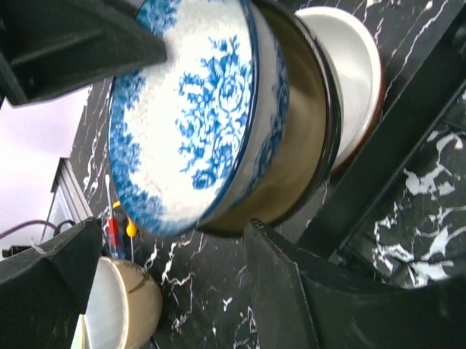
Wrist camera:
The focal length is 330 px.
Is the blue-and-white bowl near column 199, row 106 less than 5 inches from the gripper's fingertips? Yes.
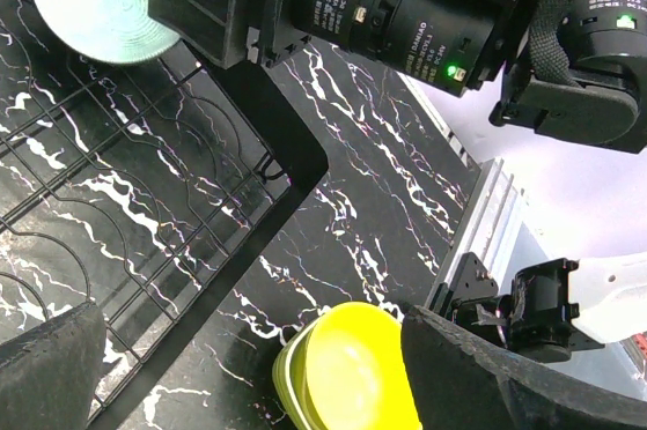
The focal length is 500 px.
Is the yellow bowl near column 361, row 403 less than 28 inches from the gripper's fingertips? Yes.
